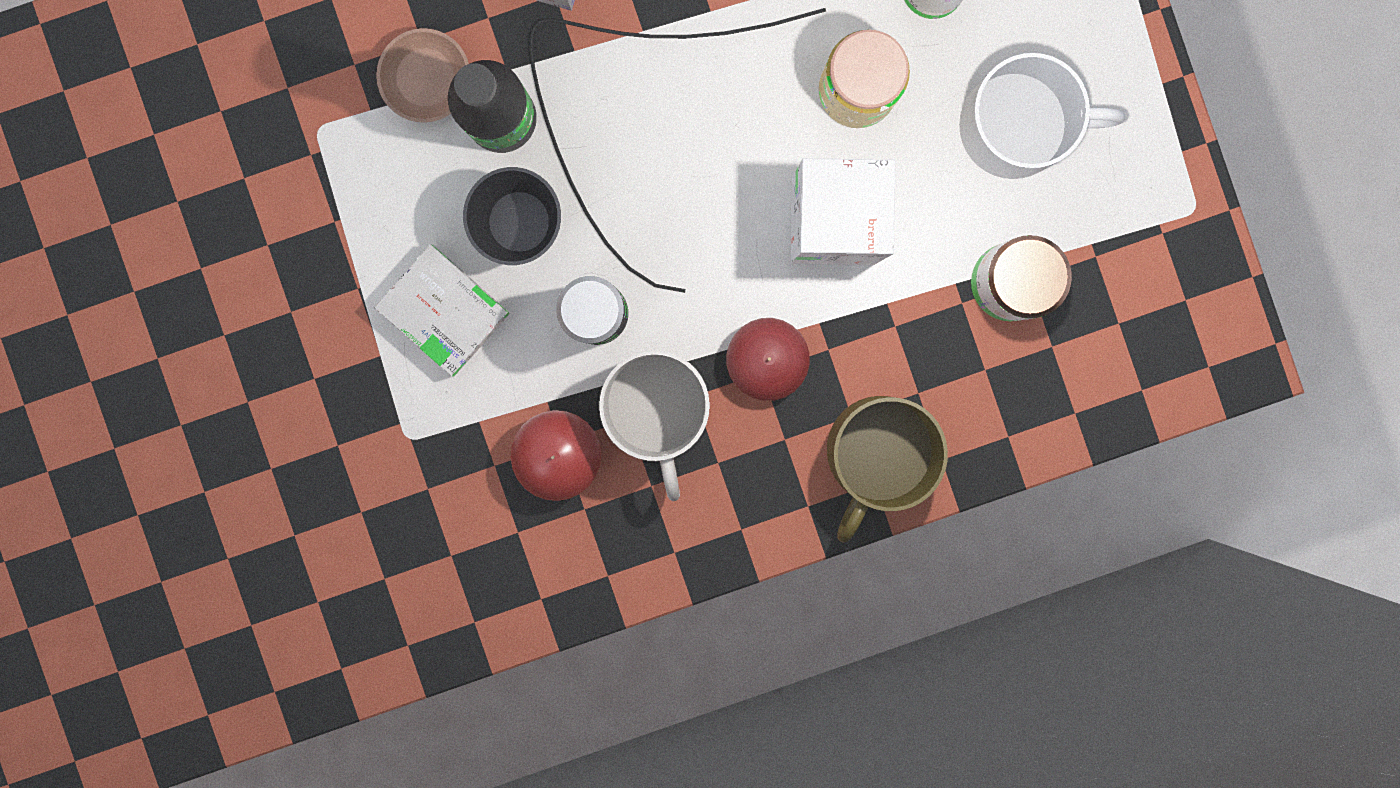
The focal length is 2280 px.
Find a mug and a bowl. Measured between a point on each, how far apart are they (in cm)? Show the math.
Mug: at (655, 409), depth ≈ 192.1 cm
Bowl: at (419, 74), depth ≈ 191.7 cm
Difference in the image plane ≈ 34.4 cm
Depth difference = 192.1 - 191.7 = 0.4 cm
Total distance = √(difference in the image plane² + depth difference²) = √(34.4² + 0.4²) = 34.4 cm
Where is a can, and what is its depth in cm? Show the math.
Pixel: (1021, 278)
Edge pixels: (1011, 239), (1031, 318)
Size in the image = √((1031 - 1011)² + (318 - 239)²) = 81 px
Actual size ≈ 6.4 cm
Distance from the camera = focal length × actual size / size in the image = 2280 × 6.4 / 81 = 180.1 cm
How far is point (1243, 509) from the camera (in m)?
2.611
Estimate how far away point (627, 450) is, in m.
1.814
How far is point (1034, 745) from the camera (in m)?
1.844
